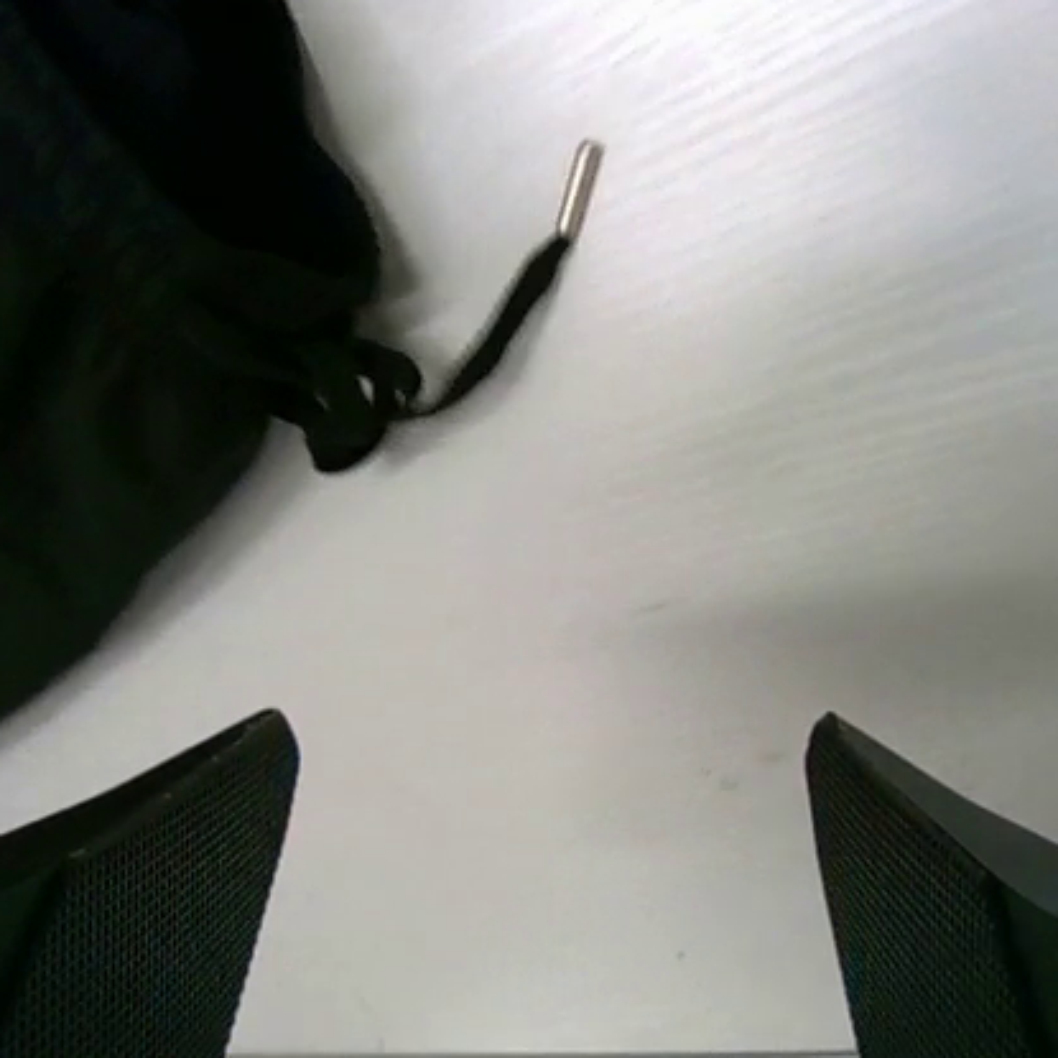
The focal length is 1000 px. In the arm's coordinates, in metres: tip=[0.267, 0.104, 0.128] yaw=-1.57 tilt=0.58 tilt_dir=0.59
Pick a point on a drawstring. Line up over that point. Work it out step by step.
Drawstring: pixel (521, 289)
Where the gripper would land: (722, 512)
Error right in the image ≈ -0.051 m
Error up in the image ≈ 0.051 m
Image right, in the arm's axes = (cos(yaw), sin(yaw)) = (cos(-1.57), sin(-1.57)) = (0.001, -1.000)
Image up, in the arm's axes = (-sin(yaw), cos(yaw)) = (1.000, 0.001)
Move = error right · image right + error up · image up = -0.051 · (0.001, -1.000) + 0.051 · (1.000, 0.001) = (0.051, 0.051) m
Goal = tip + move = (0.267, 0.104) + (0.051, 0.051) = (0.318, 0.155) m
Distance to move = √(0.051² + 0.051²) = 0.072 m
Already lined up (within 0.02 m)? 0.072 ≥ 0.02, so no
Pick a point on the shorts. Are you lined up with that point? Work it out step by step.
Shorts: pixel (3, 376)
Where the gripper would land: (722, 512)
Error right in the image ≈ -0.187 m
Error up in the image ≈ 0.027 m
Image right, in the arm's axes = (cos(yaw), sin(yaw)) = (cos(-1.57), sin(-1.57)) = (0.001, -1.000)
Image up, in the arm's axes = (-sin(yaw), cos(yaw)) = (1.000, 0.001)
Move = error right · image right + error up · image up = -0.187 · (0.001, -1.000) + 0.027 · (1.000, 0.001) = (0.027, 0.187) m
Goal = tip + move = (0.267, 0.104) + (0.027, 0.187) = (0.294, 0.291) m
Distance to move = √(0.027² + 0.187²) = 0.189 m
Lined up (within 0.02 m)? 0.189 ≥ 0.02, so no
